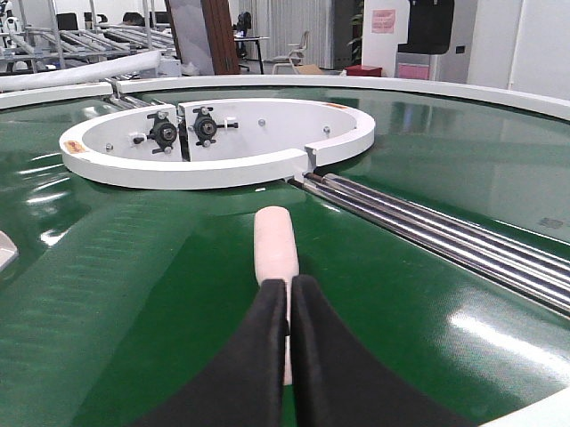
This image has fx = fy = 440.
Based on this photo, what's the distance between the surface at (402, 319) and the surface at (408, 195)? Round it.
31 centimetres.
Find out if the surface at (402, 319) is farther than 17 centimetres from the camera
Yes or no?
Yes.
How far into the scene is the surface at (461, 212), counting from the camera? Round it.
61 centimetres.
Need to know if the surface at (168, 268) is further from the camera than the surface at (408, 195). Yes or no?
No.
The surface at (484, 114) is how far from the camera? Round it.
117 centimetres.
